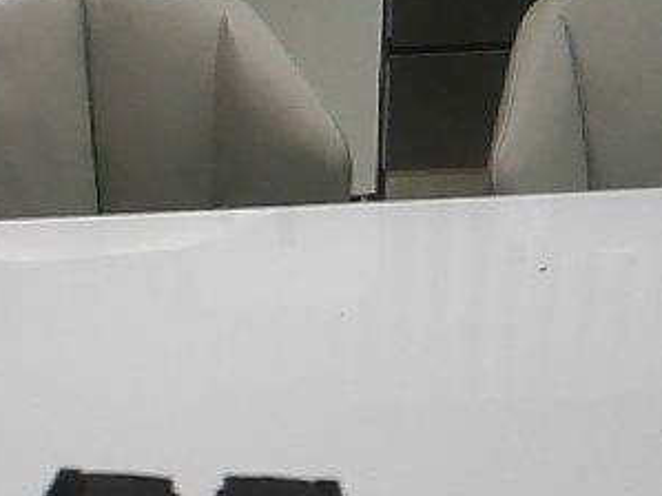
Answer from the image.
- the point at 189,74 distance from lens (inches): 45.1
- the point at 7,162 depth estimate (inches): 43.3
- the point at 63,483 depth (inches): 4.1
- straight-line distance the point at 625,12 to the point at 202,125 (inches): 17.2
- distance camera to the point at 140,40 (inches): 45.2
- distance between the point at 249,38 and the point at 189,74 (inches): 2.9
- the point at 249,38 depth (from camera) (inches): 45.5
